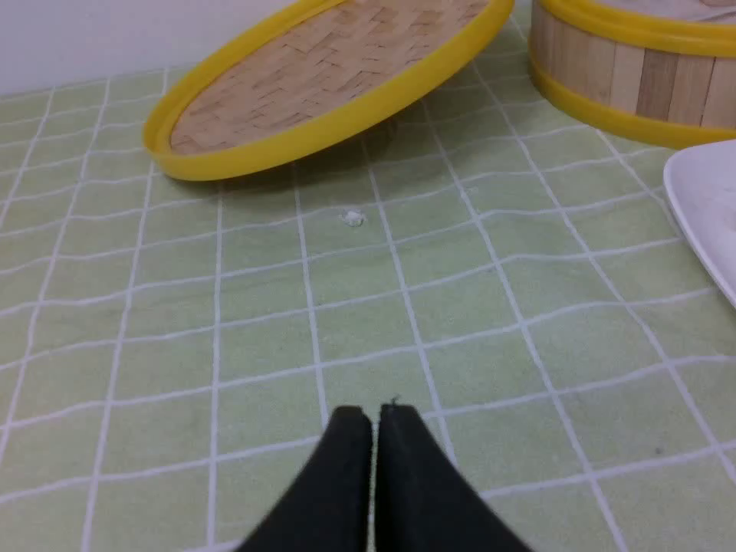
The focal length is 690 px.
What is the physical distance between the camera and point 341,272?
362mm

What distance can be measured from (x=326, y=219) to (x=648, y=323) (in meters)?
0.18

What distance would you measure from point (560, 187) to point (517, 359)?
0.430 feet

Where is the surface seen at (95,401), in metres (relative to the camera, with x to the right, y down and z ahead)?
(-0.125, 0.058, 0.317)

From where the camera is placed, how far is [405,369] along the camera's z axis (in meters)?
0.31

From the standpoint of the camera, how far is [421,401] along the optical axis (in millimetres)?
294

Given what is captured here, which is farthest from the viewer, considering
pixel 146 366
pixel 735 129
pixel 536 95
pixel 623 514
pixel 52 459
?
pixel 536 95

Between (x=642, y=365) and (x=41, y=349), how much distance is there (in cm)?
28.5

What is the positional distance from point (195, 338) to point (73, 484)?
3.40 inches

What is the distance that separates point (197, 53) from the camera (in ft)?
1.95

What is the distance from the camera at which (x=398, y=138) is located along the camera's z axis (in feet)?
1.50

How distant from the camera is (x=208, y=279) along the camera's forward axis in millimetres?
374

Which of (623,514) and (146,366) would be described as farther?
(146,366)

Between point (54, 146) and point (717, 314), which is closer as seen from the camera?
point (717, 314)

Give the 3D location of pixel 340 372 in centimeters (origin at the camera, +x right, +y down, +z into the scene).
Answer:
(-1.2, 4.4, 31.1)

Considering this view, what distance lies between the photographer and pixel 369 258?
36.8cm

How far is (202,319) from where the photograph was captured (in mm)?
350

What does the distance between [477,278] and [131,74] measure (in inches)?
15.66

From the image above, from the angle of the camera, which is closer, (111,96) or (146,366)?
(146,366)

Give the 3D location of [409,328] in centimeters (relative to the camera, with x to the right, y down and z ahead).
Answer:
(1.9, 2.5, 32.6)

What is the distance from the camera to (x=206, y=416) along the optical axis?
0.30 metres

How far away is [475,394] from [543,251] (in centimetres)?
9.7

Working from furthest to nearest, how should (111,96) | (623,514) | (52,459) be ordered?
1. (111,96)
2. (52,459)
3. (623,514)
